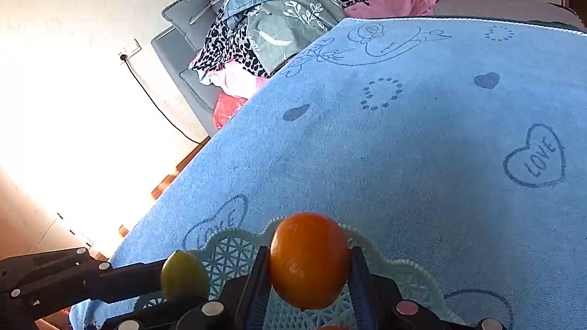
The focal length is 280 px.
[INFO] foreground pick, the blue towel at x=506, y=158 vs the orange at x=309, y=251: The orange
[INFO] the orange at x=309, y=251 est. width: 3.1 cm
